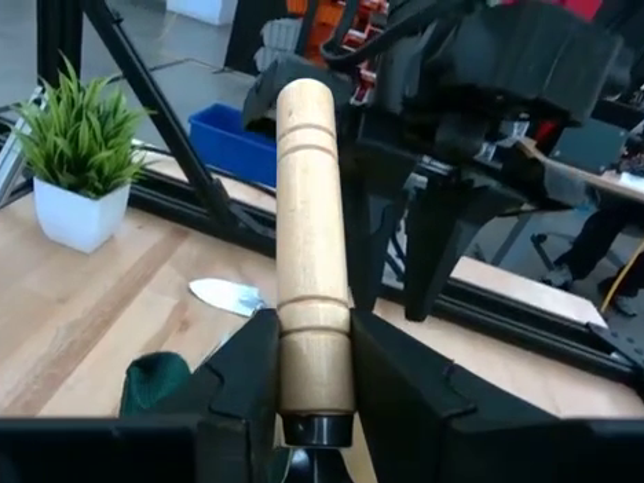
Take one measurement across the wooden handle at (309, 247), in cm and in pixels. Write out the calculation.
Actual size: about 1.6 cm
Edges: (276, 248), (344, 246)
Size in the image = sqrt((344 - 276)^2 + (248 - 246)^2) = 68 px
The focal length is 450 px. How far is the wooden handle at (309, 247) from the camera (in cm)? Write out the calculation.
Depth = focal length * actual size / size in the image = 450 * 1.6 / 68 = 10.6 cm
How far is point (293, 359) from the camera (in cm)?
9.6
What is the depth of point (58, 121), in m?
0.37
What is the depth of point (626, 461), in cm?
3.6
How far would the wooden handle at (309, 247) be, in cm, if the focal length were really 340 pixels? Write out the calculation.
Depth = focal length * actual size / size in the image = 340 * 1.6 / 68 = 8.0 cm
